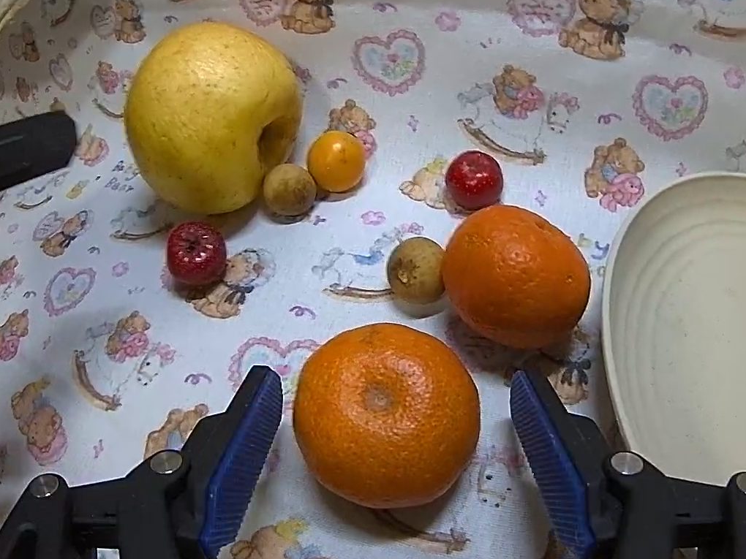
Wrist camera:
Do you know how wide the mandarin is in millimeters? Leave out the unit. Answer: 47
The cream plate or the mandarin, farther from camera? Answer: cream plate
Using depth, how far is the cream plate at pixel (x=727, y=320) from the mandarin at pixel (x=387, y=415) in millimeters? Leave out the unit. Answer: 141
